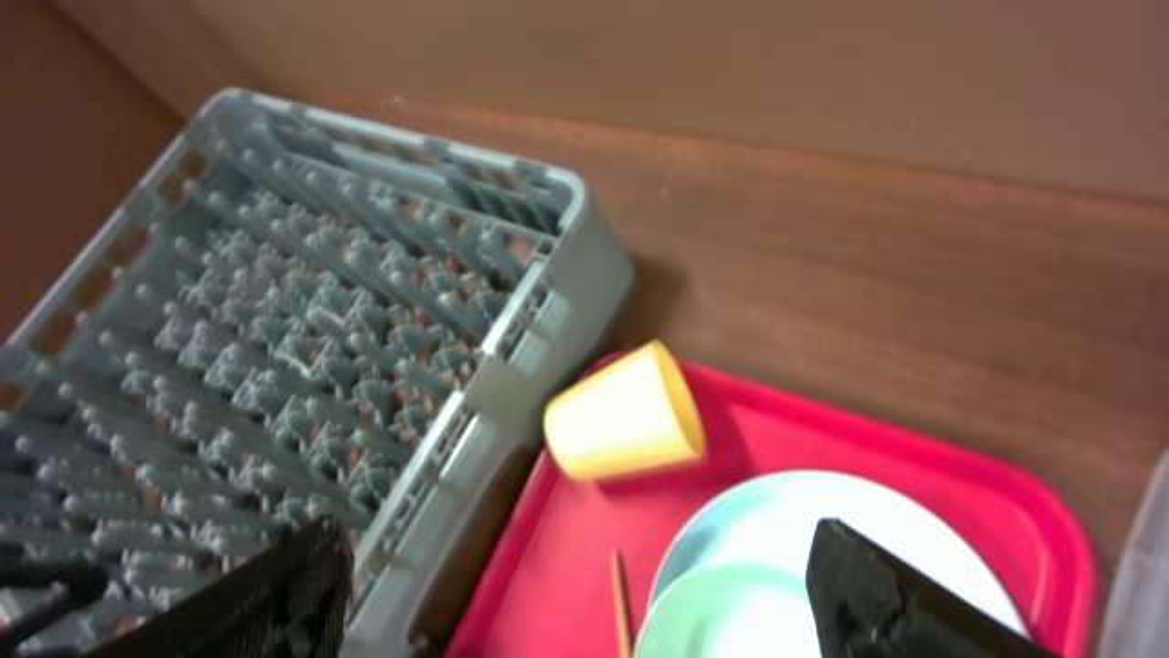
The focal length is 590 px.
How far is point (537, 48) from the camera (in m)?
0.500
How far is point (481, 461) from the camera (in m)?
0.385
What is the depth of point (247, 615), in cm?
6.6
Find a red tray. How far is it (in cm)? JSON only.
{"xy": [537, 615], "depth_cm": 37.9}
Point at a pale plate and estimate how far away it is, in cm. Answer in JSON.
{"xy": [753, 529], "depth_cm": 35.2}
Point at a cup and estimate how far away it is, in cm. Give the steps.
Pixel: (623, 423)
Endpoints: (596, 372), (645, 470)
Size in the image = √((645 − 596)² + (470 − 372)²) = 110 px
Real size ≈ 6.6 cm
Distance = focal length × real size ÷ size in the image = 590 × 6.6 ÷ 110 = 35.4 cm
